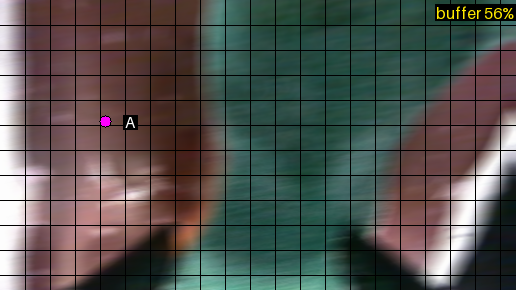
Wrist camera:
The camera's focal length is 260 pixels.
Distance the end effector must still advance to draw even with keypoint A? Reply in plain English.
The forward offset of keypoint A from the gripper's fingertips along the tool axis is 1.0cm.
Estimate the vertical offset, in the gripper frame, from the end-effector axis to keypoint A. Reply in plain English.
Measured in the wrist cam image, keypoint A's vertical distance from the end effector's aim line is 4.2cm up.
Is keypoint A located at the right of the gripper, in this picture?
no
